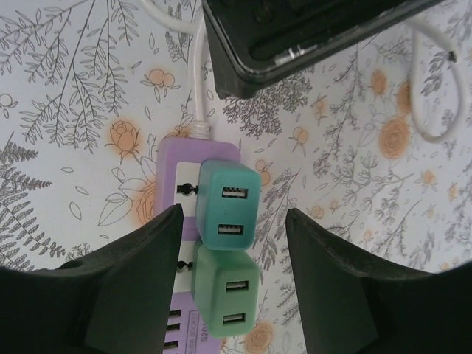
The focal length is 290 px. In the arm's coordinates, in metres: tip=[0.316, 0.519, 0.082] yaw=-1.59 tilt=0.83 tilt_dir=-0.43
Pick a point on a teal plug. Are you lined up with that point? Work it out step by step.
Teal plug: at (225, 276)
Spot straight below the gripper: (234, 213)
Gap right in the picture ≈ -0.007 m
Gap up in the picture ≈ -0.029 m
Picture right, in the arm's axes = (cos(yaw), sin(yaw)) = (cos(-1.59), sin(-1.59)) = (-0.019, -1.000)
Picture up, in the arm's axes = (-sin(yaw), cos(yaw)) = (1.000, -0.019)
Move = gap right × picture right + gap up × picture up = -0.007 × (-0.019, -1.000) + (-0.029) × (1.000, -0.019) = (-0.029, 0.008) m
Goal = tip + move = (0.316, 0.519) + (-0.029, 0.008) = (0.287, 0.527) m
Distance to move = √((-0.029)² + 0.008²) = 0.030 m
Lined up (within 0.02 m)? 0.030 ≥ 0.02, so no
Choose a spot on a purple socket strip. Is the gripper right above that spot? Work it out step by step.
Purple socket strip: at (192, 337)
Spot straight below the gripper: (234, 213)
Gap right in the picture ≈ -0.013 m
Gap up in the picture ≈ -0.093 m
Picture right, in the arm's axes = (cos(yaw), sin(yaw)) = (cos(-1.59), sin(-1.59)) = (-0.019, -1.000)
Picture up, in the arm's axes = (-sin(yaw), cos(yaw)) = (1.000, -0.019)
Move = gap right × picture right + gap up × picture up = -0.013 × (-0.019, -1.000) + (-0.093) × (1.000, -0.019) = (-0.093, 0.015) m
Goal = tip + move = (0.316, 0.519) + (-0.093, 0.015) = (0.223, 0.534) m
Distance to move = √((-0.093)² + 0.015²) = 0.094 m
Lined up (within 0.02 m)? 0.094 ≥ 0.02, so no
